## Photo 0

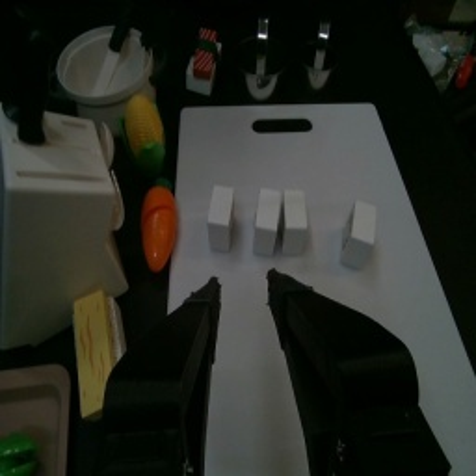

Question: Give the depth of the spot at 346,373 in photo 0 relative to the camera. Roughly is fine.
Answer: approx. 0.07 m

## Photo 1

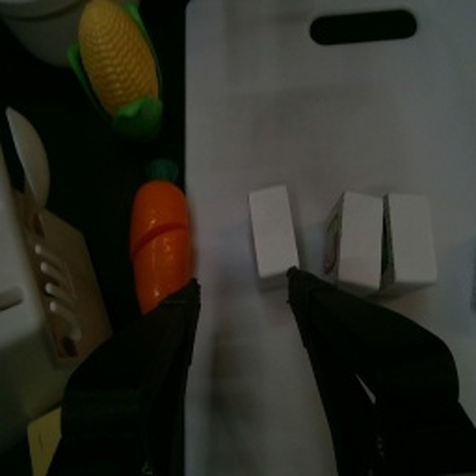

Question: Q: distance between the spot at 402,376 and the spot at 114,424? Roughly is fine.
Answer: approx. 0.07 m

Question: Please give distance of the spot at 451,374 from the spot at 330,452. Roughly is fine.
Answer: approx. 0.11 m

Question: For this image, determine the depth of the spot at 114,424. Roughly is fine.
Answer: approx. 0.07 m

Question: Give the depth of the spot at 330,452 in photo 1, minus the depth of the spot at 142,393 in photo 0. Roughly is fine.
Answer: 0.09 m

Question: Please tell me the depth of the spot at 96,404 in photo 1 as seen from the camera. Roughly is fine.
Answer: approx. 0.07 m

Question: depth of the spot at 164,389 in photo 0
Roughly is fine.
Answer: approx. 0.07 m

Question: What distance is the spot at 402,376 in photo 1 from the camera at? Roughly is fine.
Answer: approx. 0.07 m

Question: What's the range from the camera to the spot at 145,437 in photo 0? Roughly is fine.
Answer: approx. 0.07 m

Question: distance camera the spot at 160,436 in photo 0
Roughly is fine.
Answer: approx. 0.07 m

